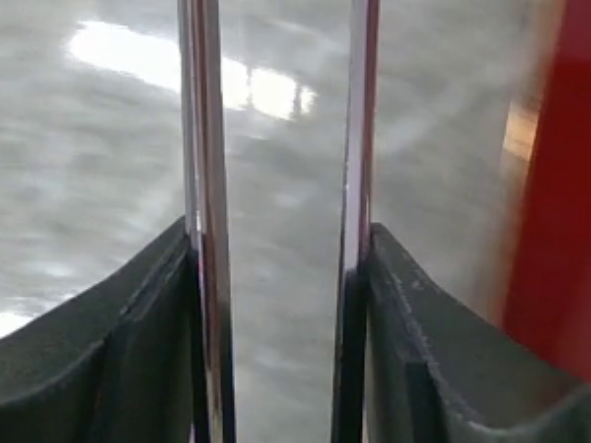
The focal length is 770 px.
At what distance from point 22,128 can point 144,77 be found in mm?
51

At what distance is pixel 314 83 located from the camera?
299mm

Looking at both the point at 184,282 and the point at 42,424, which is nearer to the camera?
the point at 42,424

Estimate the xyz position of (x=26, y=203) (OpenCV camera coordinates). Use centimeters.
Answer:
(-10.3, -0.7, 30.0)

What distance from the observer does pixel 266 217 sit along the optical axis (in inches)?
11.95

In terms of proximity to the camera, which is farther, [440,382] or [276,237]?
[276,237]

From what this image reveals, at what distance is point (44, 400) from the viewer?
0.067 m

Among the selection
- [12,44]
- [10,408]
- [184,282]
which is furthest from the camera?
[12,44]

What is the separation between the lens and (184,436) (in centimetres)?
12.7

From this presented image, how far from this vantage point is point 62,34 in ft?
0.964

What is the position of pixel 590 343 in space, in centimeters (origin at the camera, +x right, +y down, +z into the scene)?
(11.8, 4.8, 31.0)

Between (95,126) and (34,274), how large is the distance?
0.202ft

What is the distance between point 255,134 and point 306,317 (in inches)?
2.93

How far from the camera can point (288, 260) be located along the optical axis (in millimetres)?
305

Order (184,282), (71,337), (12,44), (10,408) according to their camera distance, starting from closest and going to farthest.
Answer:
1. (10,408)
2. (71,337)
3. (184,282)
4. (12,44)

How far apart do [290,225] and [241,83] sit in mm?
59

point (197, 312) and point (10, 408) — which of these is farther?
point (197, 312)

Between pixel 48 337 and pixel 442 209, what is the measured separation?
233 millimetres

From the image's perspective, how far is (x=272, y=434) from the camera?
312 mm

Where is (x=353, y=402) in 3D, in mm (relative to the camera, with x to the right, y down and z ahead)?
(10, 31, 137)

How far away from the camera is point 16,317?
30.4 centimetres

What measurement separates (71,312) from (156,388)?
0.016 meters

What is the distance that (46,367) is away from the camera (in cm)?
8.0
